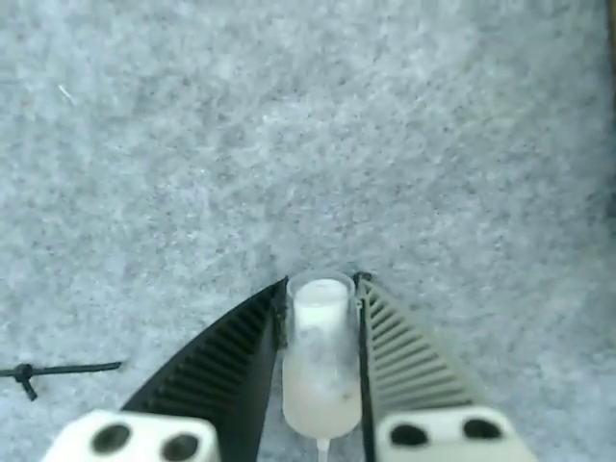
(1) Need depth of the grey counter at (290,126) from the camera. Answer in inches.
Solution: 4.1
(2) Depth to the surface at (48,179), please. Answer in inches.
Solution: 4.5
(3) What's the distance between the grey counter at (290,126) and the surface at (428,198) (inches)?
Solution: 1.5
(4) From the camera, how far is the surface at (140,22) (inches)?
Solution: 3.8
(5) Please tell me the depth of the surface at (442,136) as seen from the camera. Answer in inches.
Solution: 4.1
